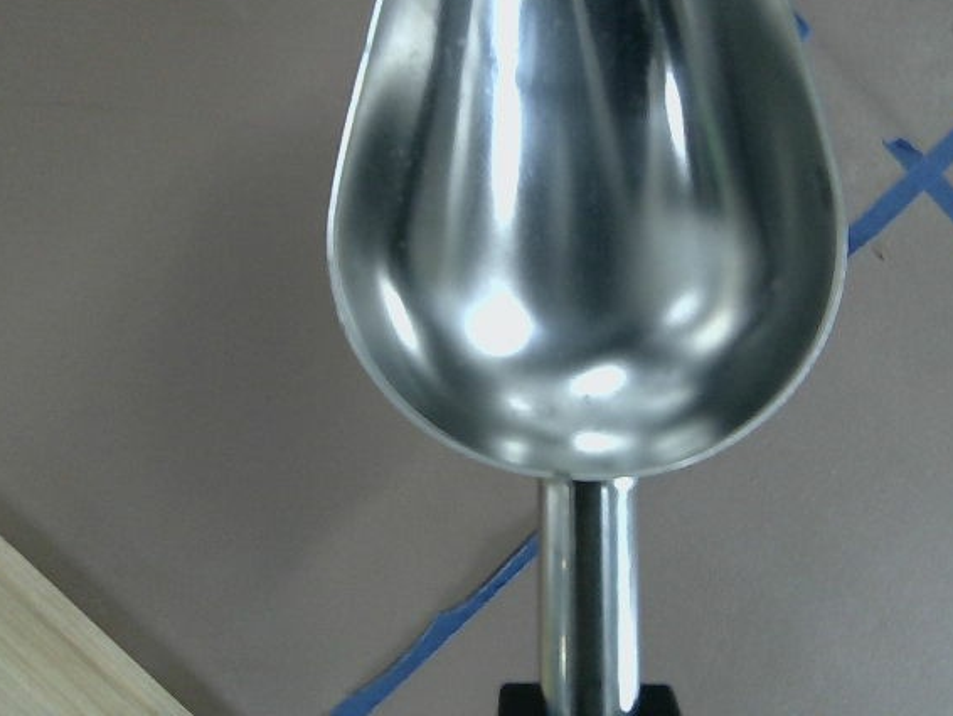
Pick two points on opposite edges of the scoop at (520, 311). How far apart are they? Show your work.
True span ≈ 8.7 cm
Edge pixels: (339, 311), (832, 311)
Apparent span = 832 − 339 = 493 px
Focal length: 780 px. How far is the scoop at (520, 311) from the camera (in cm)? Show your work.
Depth = focal length × true span / apparent span = 780 × 8.7 / 493 = 13.8 cm
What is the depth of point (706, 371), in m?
0.130
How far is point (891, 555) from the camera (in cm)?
30.3
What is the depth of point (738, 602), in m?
0.296
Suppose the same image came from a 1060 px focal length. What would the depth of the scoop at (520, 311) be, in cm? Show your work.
Depth = focal length × true span / apparent span = 1060 × 8.7 / 493 = 18.7 cm
